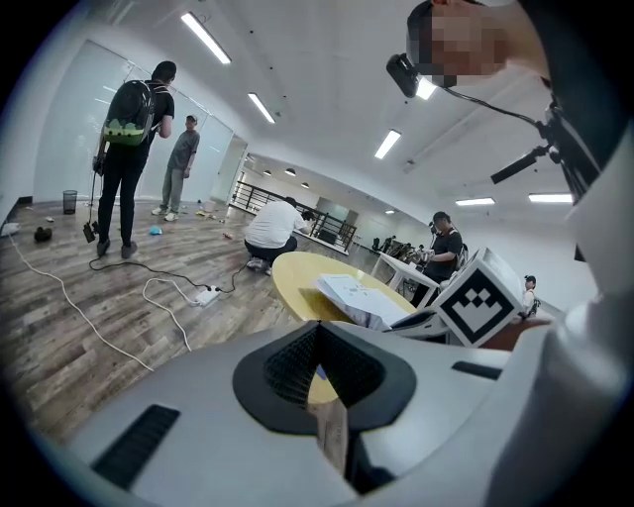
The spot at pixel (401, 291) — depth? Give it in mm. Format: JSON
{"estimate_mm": 3190}

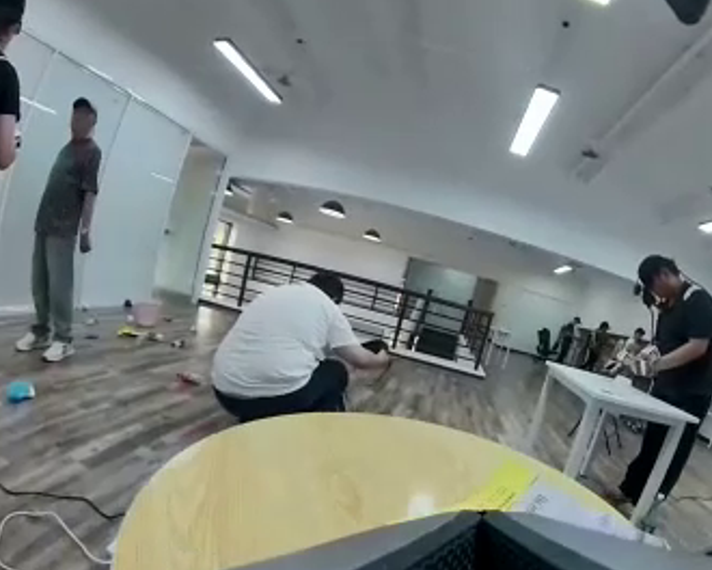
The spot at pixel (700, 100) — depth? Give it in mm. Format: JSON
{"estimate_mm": 1819}

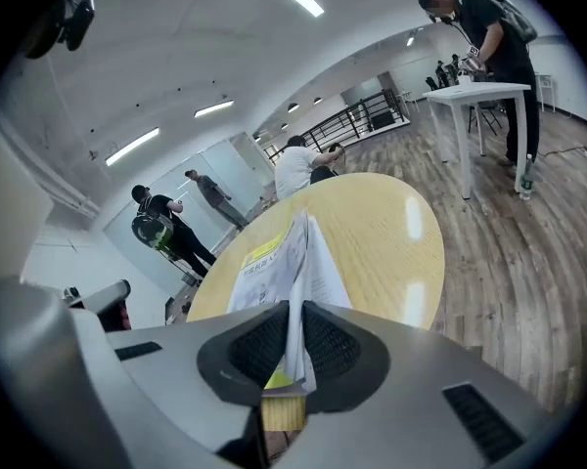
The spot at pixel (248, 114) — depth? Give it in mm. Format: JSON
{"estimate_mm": 4153}

